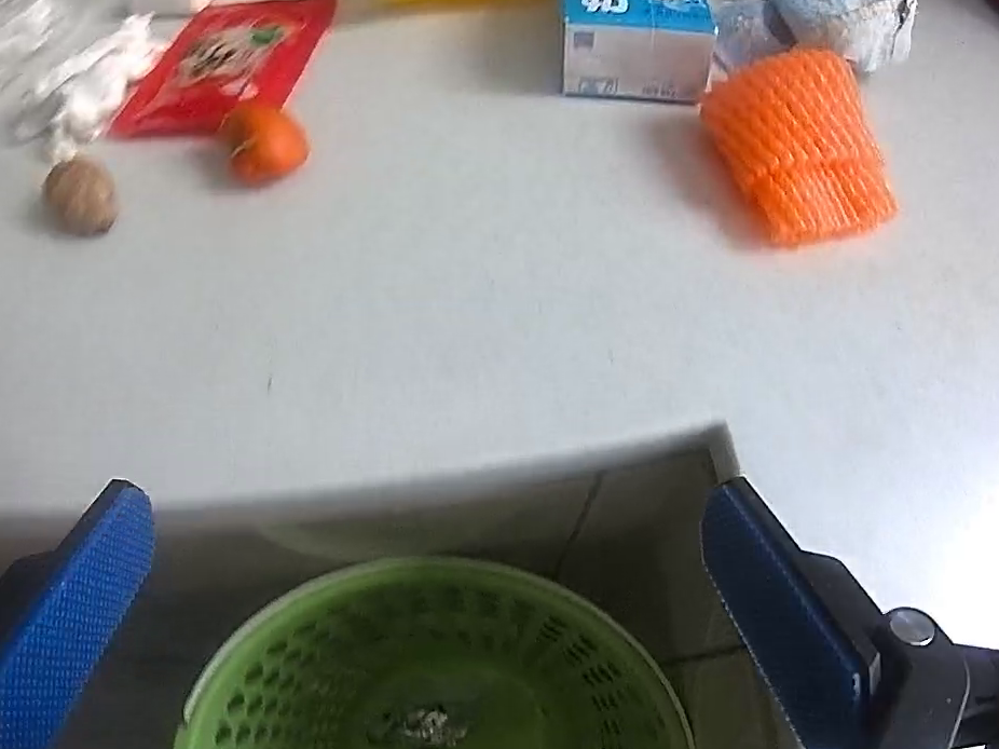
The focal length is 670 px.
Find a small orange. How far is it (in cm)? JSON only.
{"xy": [268, 146], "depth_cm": 24.7}
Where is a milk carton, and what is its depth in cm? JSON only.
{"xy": [640, 29], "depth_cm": 24.0}
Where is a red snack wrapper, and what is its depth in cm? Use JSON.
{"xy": [232, 54], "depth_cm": 31.2}
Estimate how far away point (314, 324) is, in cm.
22.5
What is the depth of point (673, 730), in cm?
25.8
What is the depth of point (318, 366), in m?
0.216
